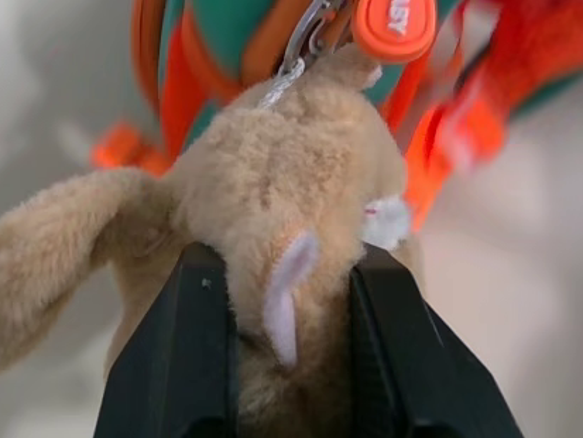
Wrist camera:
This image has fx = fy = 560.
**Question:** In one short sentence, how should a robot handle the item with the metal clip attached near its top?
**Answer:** Grip it gently and avoid tugging on the cord or clip.

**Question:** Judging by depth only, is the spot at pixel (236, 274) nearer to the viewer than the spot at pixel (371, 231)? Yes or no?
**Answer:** Yes.

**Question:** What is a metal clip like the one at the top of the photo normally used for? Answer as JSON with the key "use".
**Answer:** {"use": "attaching one item to another"}

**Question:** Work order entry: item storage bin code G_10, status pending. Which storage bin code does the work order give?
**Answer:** Bin code G_10

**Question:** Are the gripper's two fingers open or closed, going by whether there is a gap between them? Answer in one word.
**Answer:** Open

